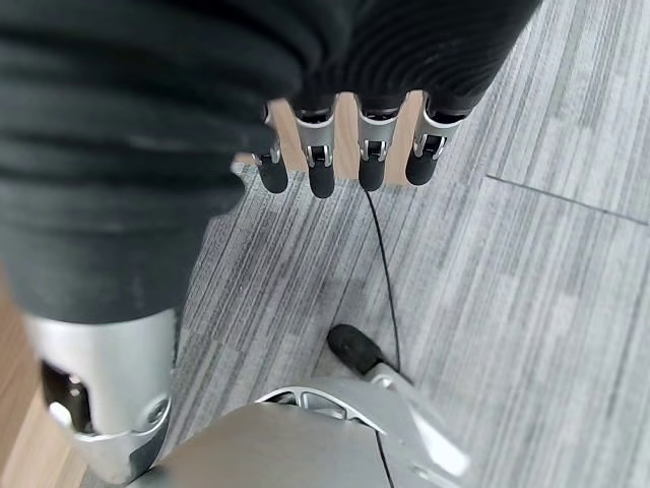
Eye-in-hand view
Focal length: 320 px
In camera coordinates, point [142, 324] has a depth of 0.068 meters.
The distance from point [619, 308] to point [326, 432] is 0.672 meters.
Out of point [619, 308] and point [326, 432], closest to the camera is point [326, 432].
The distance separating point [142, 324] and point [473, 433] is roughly 0.660 meters.
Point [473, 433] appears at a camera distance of 0.563 meters.
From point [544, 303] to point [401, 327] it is 0.257 meters.
